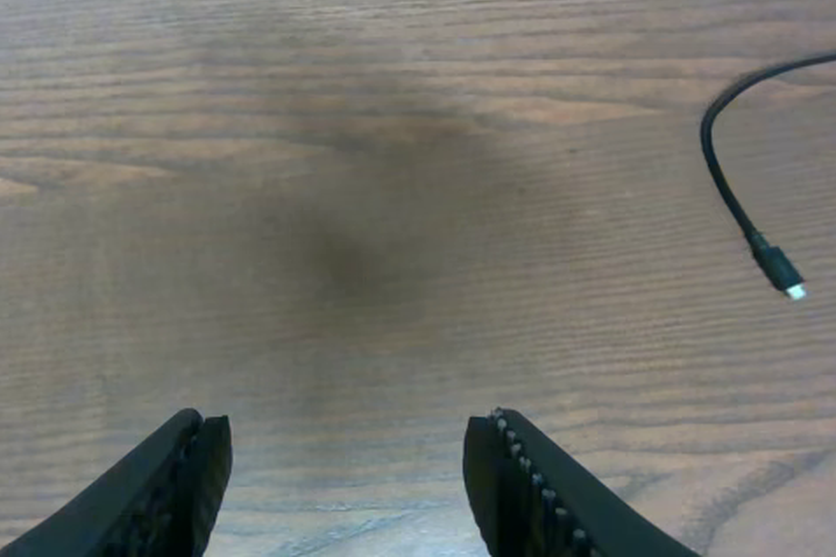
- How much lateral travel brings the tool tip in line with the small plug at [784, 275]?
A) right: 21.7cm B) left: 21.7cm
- A
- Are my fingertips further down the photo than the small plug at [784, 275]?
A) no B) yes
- B
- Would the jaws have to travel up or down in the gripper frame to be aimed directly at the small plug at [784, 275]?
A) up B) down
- B
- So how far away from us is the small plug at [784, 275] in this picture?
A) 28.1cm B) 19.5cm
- A
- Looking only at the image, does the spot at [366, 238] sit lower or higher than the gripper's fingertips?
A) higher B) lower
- A
